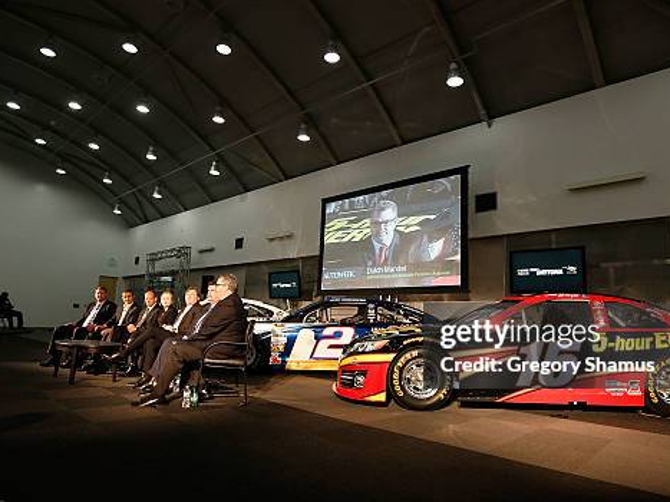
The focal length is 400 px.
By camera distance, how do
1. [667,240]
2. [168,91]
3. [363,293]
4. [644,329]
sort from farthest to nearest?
[168,91] → [363,293] → [667,240] → [644,329]

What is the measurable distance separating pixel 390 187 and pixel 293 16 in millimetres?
3909

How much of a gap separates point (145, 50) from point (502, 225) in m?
9.13

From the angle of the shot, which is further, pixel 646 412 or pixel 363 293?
pixel 363 293

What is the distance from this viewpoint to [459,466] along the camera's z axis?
2388 millimetres

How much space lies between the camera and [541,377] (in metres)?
3.82

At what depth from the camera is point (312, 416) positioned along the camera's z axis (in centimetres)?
361

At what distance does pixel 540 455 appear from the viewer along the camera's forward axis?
2.64 metres

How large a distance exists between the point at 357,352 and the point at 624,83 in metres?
6.56

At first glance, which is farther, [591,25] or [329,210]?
[329,210]

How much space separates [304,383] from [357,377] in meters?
1.64

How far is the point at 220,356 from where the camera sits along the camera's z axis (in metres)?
3.91

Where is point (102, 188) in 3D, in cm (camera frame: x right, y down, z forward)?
(-1023, -275, 1774)

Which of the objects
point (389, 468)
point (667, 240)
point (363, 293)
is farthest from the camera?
point (363, 293)

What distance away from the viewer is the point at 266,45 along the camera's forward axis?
8.74m

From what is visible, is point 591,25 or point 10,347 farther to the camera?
point 10,347

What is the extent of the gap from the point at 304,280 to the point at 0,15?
9.38 meters

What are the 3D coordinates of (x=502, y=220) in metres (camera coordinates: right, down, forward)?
(3.24, -0.59, 7.55)

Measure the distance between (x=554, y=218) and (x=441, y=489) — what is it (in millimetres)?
6234

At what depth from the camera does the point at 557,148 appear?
7.11 m

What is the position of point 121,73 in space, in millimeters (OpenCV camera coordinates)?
(-5571, -4628, 10512)

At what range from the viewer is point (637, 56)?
6431mm

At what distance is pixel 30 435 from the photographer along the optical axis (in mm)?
2697
